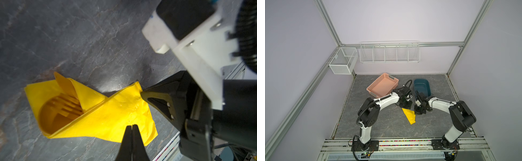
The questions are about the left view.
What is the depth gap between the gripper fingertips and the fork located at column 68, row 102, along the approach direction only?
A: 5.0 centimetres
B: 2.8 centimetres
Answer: B
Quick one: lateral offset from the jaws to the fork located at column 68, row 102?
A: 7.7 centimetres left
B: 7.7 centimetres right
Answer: A
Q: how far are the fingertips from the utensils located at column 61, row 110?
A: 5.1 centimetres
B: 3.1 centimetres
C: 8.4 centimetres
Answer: C
